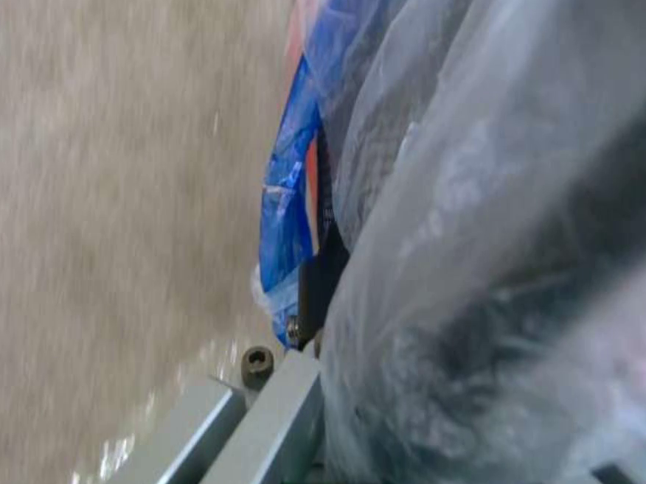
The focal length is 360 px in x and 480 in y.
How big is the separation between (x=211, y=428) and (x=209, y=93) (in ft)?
1.085

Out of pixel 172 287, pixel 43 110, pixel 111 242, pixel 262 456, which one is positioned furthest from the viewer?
pixel 172 287

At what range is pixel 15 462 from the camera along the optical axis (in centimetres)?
29.9

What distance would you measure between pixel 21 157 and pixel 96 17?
10.8cm

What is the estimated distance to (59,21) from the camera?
0.292 m

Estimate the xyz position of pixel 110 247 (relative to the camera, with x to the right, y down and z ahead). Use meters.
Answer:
(-0.200, 0.004, 0.331)

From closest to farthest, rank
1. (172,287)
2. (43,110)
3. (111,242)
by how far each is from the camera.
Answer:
(43,110) → (111,242) → (172,287)

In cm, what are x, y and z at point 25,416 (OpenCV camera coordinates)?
(-26.2, 11.5, 30.2)

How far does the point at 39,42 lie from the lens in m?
0.288

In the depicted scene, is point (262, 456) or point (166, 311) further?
point (166, 311)

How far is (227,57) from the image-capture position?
1.200 feet

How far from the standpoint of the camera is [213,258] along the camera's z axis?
0.384 metres

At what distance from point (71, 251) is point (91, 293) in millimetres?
34

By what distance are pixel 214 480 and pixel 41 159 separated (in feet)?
1.076

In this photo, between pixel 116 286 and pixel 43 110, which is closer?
pixel 43 110

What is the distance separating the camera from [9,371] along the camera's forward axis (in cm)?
29.4

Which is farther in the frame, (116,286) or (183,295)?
(183,295)

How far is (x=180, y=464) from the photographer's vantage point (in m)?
0.064

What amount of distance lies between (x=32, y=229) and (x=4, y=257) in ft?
0.085

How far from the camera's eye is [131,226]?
337mm

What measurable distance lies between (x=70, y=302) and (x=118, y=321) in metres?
0.043

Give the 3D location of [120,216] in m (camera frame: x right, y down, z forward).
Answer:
(-0.190, -0.018, 0.330)

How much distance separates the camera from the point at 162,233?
0.351 meters
